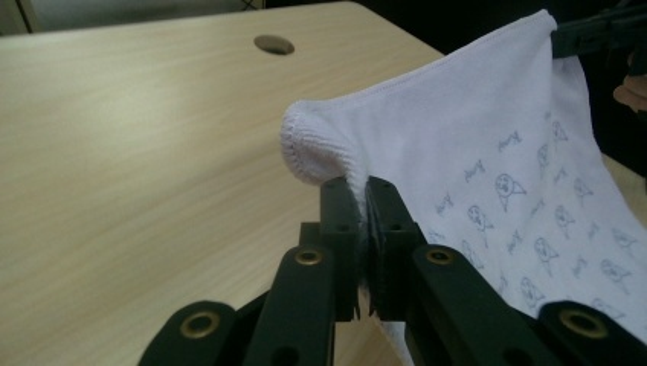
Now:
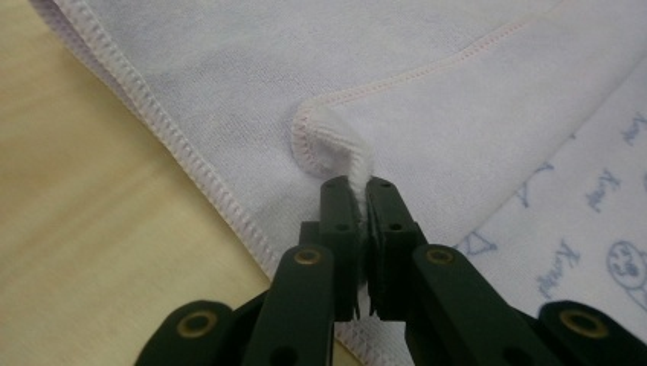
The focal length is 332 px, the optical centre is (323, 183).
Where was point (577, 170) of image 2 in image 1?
out of view
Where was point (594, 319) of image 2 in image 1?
on the gripper
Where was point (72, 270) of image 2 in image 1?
out of view
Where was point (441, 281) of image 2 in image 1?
on the gripper
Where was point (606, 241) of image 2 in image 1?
out of view
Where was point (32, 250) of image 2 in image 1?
out of view
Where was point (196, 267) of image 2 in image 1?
out of view
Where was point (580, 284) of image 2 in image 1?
out of view
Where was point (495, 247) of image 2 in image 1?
out of view
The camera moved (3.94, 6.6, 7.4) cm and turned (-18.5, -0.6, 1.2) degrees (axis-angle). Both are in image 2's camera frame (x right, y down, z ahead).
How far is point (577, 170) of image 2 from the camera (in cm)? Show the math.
Same point in image 1: out of view, so can't triangulate
Depth ≈ 17.5 cm
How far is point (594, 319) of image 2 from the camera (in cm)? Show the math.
Same point in image 1: it moves with the camera, so can't triangulate
Depth ≈ 5.6 cm
